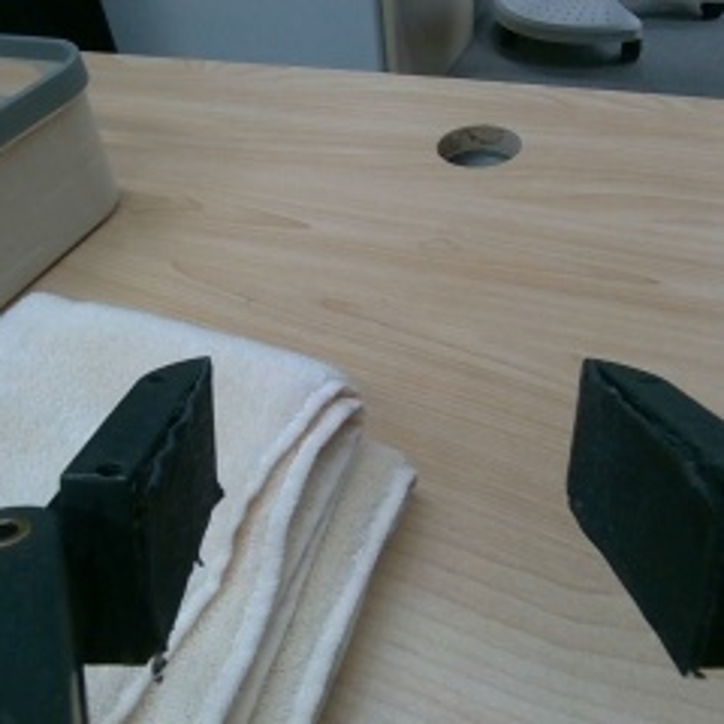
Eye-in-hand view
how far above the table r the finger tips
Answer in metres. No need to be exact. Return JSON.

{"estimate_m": 0.12}

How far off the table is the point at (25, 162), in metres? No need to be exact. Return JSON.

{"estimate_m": 0.06}

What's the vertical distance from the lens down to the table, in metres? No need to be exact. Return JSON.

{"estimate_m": 0.20}

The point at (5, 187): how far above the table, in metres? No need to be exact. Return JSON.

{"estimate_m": 0.06}

